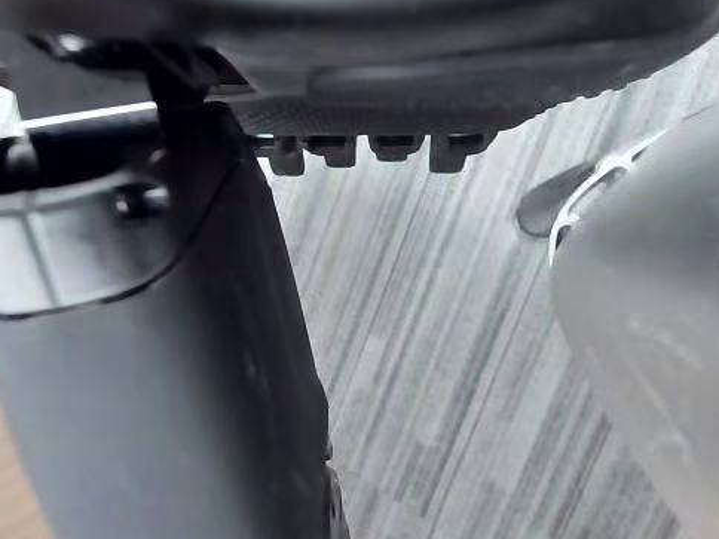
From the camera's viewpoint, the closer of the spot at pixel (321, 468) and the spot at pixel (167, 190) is the spot at pixel (167, 190).
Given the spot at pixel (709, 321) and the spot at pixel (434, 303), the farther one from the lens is the spot at pixel (434, 303).
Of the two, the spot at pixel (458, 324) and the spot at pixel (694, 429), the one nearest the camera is the spot at pixel (694, 429).
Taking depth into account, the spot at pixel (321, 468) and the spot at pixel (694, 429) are 17.5 cm apart.
